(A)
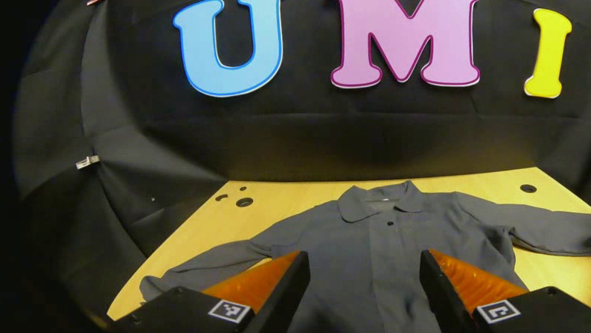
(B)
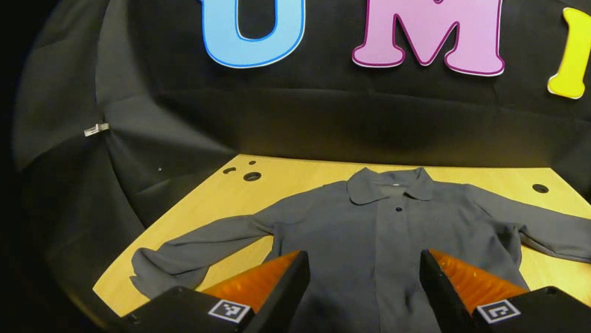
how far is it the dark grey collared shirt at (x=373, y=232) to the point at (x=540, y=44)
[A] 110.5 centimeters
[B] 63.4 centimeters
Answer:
B
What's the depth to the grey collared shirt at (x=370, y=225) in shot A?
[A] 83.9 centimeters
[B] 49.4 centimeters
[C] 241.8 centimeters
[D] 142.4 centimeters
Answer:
B
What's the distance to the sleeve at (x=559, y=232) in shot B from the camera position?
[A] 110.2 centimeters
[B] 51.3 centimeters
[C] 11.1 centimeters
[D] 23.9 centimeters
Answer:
D
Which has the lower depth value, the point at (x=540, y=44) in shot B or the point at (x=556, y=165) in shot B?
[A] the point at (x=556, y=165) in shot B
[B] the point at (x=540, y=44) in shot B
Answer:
B
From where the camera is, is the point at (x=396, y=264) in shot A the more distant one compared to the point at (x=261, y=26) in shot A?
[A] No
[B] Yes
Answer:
A
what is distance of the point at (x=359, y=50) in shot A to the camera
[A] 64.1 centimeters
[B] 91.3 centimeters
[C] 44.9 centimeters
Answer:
C
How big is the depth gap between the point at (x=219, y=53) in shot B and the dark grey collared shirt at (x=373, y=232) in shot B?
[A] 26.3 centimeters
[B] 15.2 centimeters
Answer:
B
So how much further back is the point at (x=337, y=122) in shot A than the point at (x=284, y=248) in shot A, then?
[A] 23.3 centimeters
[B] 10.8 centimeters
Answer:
B
